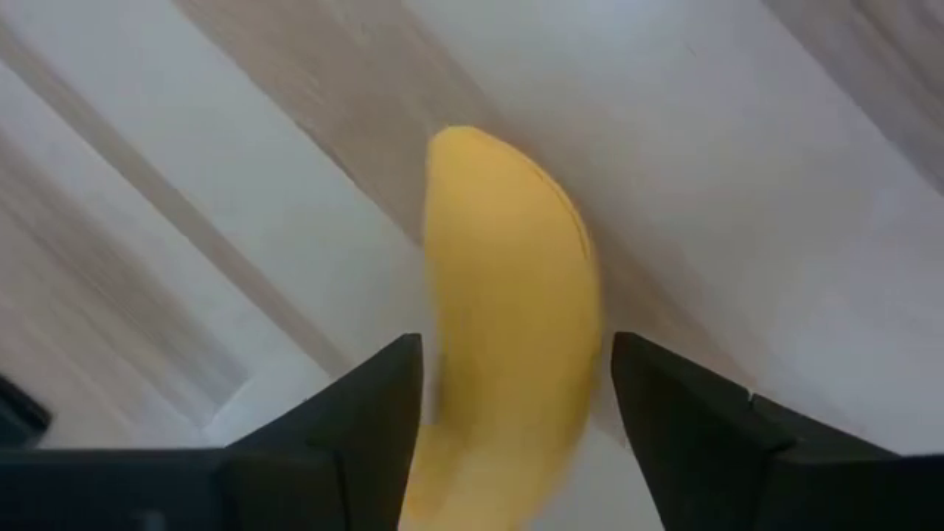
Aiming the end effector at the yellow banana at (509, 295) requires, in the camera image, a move up.
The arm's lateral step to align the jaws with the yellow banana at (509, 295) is 0.3 centimeters to the left.
